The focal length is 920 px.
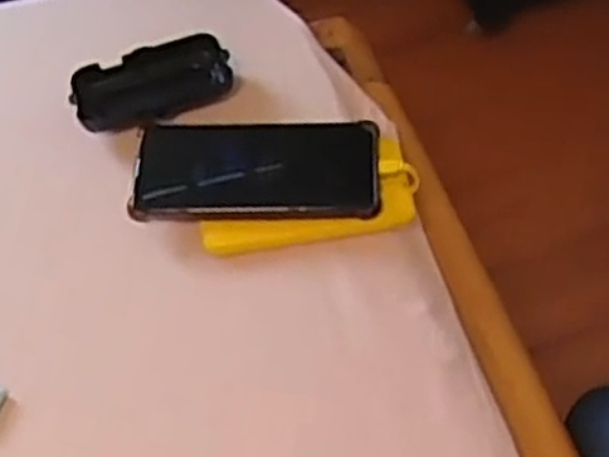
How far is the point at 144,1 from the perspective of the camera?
2.360 ft

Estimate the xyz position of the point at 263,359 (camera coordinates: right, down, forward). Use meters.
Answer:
(-0.026, 0.083, 0.592)

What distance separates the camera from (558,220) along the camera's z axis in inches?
49.70

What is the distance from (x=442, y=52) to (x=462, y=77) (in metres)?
0.047

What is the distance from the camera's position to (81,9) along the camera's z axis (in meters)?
0.712

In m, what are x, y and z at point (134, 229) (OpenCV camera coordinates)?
(-0.112, 0.001, 0.614)

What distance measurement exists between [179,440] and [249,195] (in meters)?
0.160

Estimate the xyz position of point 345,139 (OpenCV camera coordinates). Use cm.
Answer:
(2.8, -6.0, 62.0)

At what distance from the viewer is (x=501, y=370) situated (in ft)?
2.022

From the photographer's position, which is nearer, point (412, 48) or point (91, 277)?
point (91, 277)

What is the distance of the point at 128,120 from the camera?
64.5 cm

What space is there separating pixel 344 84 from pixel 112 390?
27.2cm

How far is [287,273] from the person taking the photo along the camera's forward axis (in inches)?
23.61

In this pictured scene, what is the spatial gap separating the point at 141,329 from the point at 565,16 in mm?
933

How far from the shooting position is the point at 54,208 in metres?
0.636

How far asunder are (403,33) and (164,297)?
835 mm

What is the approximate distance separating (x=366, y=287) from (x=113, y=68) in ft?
0.780

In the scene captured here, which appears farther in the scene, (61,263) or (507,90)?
(507,90)

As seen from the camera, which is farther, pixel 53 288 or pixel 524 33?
pixel 524 33

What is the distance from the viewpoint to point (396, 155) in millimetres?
611

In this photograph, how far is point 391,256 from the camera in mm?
602
